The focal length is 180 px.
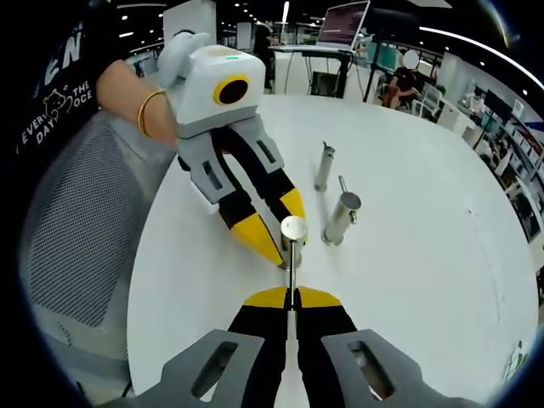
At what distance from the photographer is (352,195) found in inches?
5.73

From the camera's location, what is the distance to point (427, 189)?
25.5 centimetres

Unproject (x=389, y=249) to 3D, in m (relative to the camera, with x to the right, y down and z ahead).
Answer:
(0.126, 0.051, 0.184)

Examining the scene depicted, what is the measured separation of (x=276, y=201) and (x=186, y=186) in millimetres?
160

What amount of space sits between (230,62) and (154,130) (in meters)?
0.124

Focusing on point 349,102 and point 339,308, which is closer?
point 339,308

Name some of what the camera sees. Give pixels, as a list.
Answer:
- cotter pin [291, 270]

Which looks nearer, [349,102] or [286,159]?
[286,159]

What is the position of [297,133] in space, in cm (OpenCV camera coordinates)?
(2.7, -14.0, 32.6)

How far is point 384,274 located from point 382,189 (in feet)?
0.432

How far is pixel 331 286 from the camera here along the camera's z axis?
15.9 cm

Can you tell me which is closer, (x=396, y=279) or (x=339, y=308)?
(x=339, y=308)

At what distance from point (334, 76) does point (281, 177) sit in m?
2.501

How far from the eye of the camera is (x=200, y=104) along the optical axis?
9.7 cm

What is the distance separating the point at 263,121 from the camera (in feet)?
1.172

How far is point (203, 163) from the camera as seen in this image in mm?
125

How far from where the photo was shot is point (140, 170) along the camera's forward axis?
224mm

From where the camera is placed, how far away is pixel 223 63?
79mm
